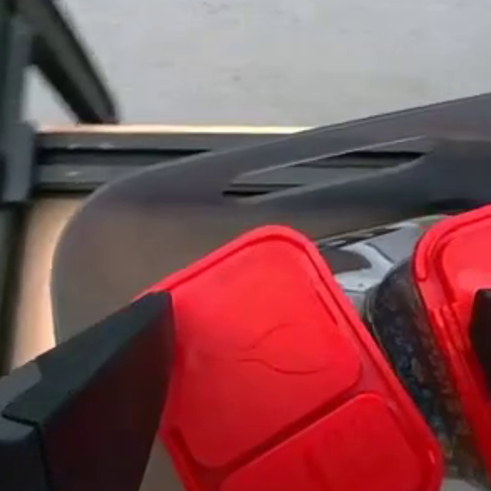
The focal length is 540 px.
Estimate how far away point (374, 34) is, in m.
1.150
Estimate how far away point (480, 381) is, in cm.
10.3
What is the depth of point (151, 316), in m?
0.093
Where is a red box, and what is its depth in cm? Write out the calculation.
Location: (296, 436)
Endpoints: (175, 464), (377, 349)
Span in pixels = √((377 − 175)² + (464 − 349)²) = 232 px
True span ≈ 4.4 cm
Distance from the camera = focal length × true span / span in pixels = 540 × 4.4 / 232 = 10.2 cm
